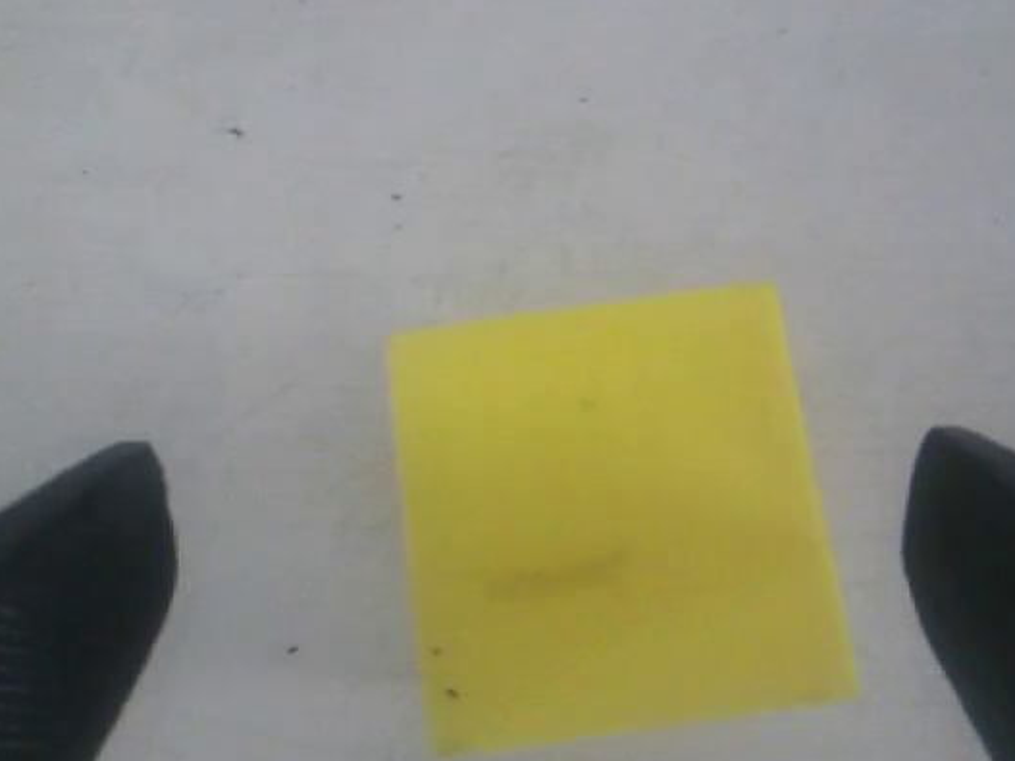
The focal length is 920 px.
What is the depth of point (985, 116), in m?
0.217
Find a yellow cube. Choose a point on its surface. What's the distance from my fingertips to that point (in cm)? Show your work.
Where the fingertips would meet: pixel (529, 541), depth ≈ 12.1 cm
Yellow cube: pixel (619, 557), depth ≈ 13.8 cm
Ahead = object depth - fingertip depth = 13.8 - 12.1 = 1.7 cm
Right of the fingertips ≈ 1.3 cm
Down from the fingertips ≈ 0.6 cm
Straight-line distance = sqrt(ahead^2 + right^2 + down^2) = sqrt(1.7^2 + 1.3^2 + 0.6^2) = 2.2 cm
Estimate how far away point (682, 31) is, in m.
0.225
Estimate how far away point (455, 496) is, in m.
0.141
